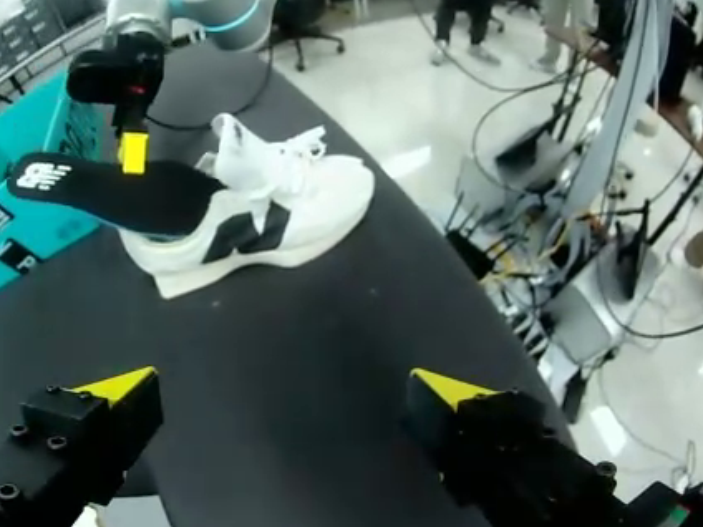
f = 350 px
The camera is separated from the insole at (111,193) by 271mm.
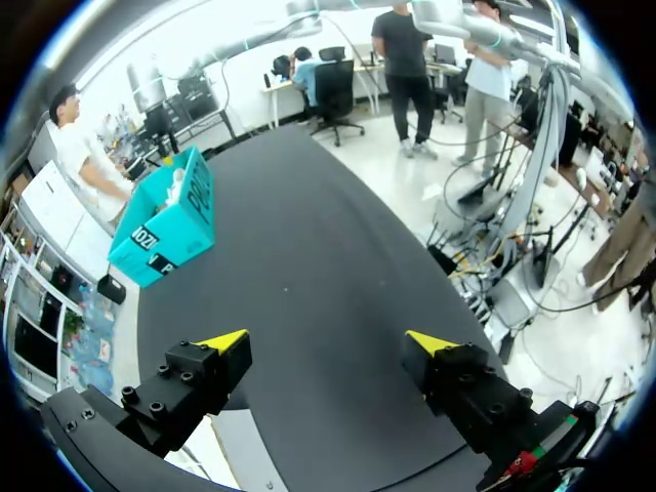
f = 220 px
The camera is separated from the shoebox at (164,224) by 379mm.
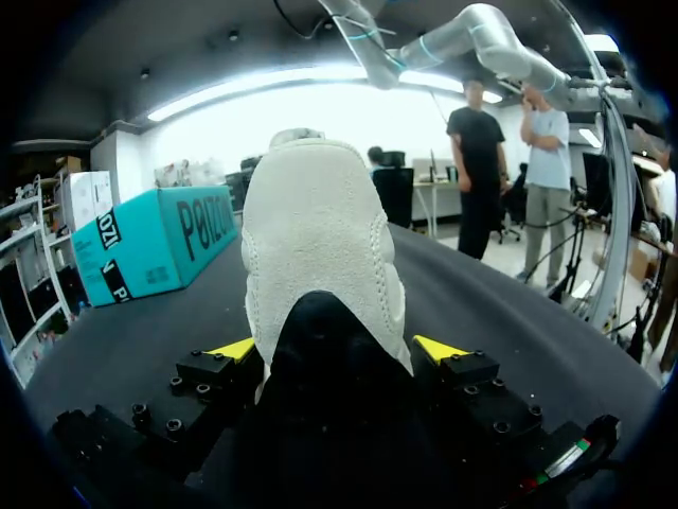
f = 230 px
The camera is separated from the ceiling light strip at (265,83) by 2186mm.
